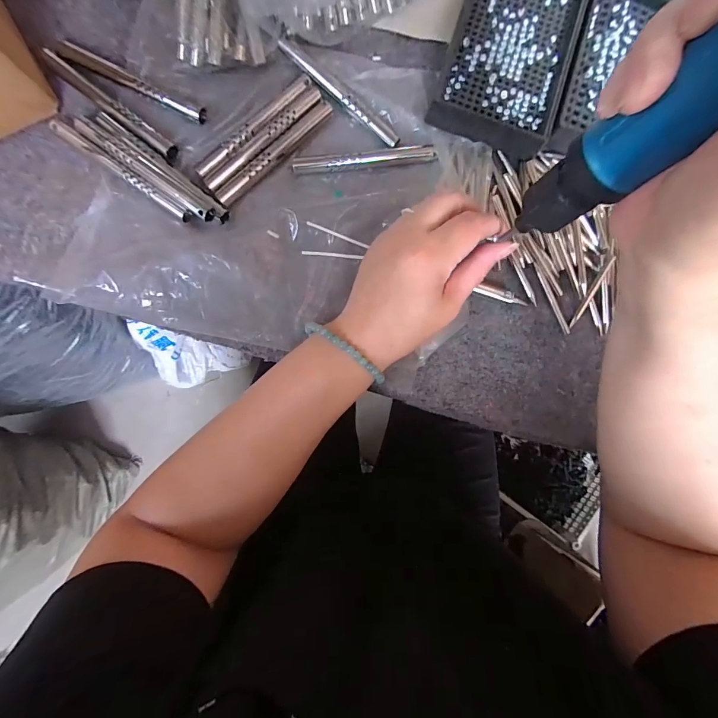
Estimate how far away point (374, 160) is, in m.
0.259
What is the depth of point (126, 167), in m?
0.244
